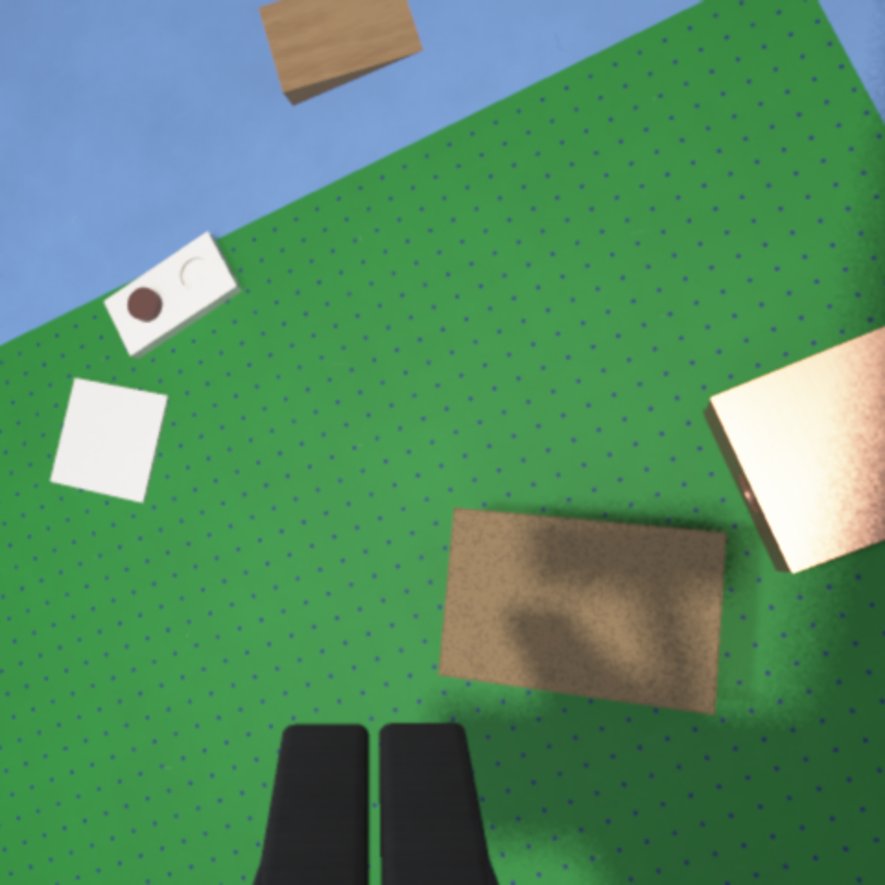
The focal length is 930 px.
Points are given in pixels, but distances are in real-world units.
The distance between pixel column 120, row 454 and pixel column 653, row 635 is 280 millimeters.
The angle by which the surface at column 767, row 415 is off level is 0°.
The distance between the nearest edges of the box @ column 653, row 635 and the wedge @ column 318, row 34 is 232 millimeters.
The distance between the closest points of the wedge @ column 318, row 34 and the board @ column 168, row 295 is 80 millimeters.
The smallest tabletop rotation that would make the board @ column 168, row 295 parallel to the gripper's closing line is 28°.
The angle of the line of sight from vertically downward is 14°.
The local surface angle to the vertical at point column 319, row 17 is 79°.
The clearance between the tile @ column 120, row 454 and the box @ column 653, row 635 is 169 millimeters.
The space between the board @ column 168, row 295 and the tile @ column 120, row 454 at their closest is 17 millimeters.
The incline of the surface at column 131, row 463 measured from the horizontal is 0°.
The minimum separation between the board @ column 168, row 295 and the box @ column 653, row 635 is 166 millimeters.
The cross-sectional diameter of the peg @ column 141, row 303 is 17 millimeters.
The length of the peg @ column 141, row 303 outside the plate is 6 millimeters.
